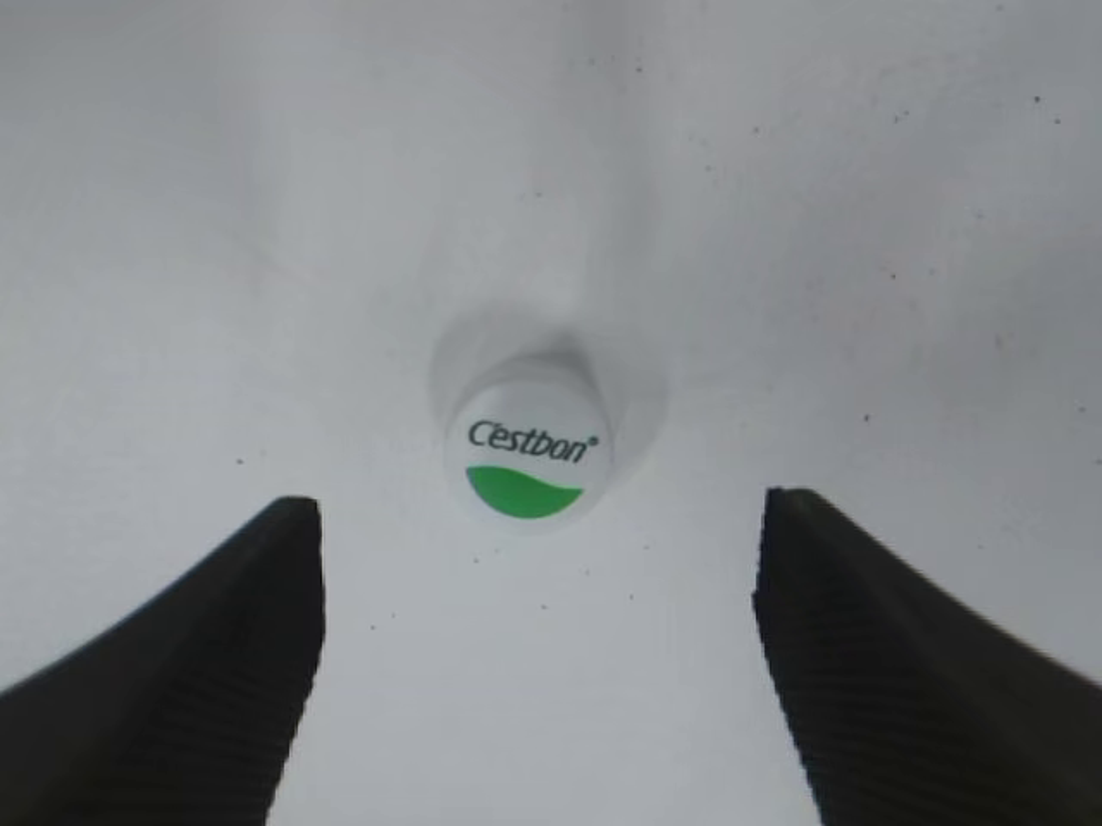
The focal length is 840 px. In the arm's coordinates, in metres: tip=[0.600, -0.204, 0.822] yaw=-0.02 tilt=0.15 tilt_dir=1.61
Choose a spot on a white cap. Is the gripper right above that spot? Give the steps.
White cap: at (529, 437)
Where the gripper would land: (544, 478)
Error right in the picture ≈ -0.003 m
Error up in the picture ≈ 0.007 m
Picture right, in the arm's axes = (cos(yaw), sin(yaw)) = (cos(-0.02), sin(-0.02)) = (1.000, -0.020)
Picture up, in the arm's axes = (-sin(yaw), cos(yaw)) = (0.020, 1.000)
Move = error right · picture right + error up · picture up = -0.003 · (1.000, -0.020) + 0.007 · (0.020, 1.000) = (-0.003, 0.007) m
Target = tip + move = (0.600, -0.204) + (-0.003, 0.007) = (0.597, -0.197) m
Length of the move = √((-0.003)² + 0.007²) = 0.008 m
Lined up (within 0.02 m)? 0.008 < 0.02, so yes
